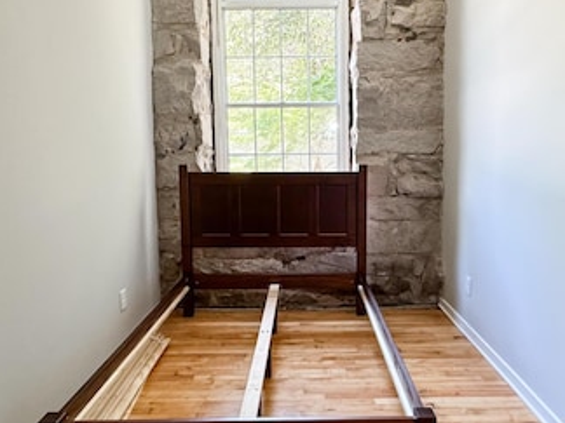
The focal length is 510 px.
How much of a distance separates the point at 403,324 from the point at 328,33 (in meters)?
2.33

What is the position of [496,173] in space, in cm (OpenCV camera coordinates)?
(121, -22, 278)

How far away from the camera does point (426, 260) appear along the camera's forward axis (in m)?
3.91

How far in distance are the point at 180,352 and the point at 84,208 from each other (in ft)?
3.63

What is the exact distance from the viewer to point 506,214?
104 inches

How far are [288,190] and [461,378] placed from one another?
170 centimetres

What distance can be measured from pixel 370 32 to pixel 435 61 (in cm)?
54

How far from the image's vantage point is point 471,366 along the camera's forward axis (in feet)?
9.30

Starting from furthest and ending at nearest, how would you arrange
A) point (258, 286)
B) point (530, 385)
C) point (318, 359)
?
1. point (258, 286)
2. point (318, 359)
3. point (530, 385)

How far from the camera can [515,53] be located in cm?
248

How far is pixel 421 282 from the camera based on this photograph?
3927 millimetres

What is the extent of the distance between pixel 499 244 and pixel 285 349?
1.42m

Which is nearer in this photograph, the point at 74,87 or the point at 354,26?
the point at 74,87

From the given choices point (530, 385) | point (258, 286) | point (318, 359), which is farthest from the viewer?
point (258, 286)

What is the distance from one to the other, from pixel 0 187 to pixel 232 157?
2.47 m

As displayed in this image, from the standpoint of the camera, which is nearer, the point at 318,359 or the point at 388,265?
the point at 318,359

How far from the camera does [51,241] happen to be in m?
2.23

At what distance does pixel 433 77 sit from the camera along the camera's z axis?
3.75 meters

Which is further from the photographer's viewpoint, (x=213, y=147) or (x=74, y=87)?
(x=213, y=147)

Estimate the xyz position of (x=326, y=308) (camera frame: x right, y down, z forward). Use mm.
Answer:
(364, 769, 4021)

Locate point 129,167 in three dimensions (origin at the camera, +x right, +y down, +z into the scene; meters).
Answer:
(-0.98, -0.29, 3.34)

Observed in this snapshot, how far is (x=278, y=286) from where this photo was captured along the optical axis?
140 inches

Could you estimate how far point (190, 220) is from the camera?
3726mm
